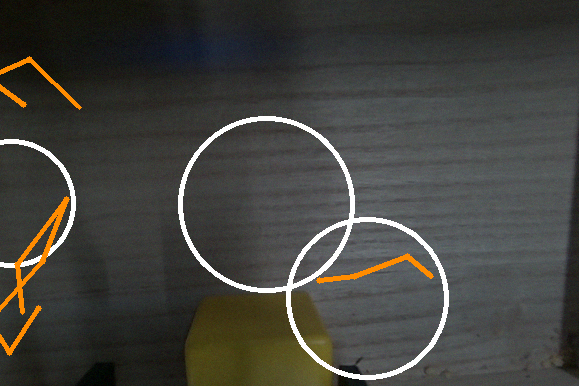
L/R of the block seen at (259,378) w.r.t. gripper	right
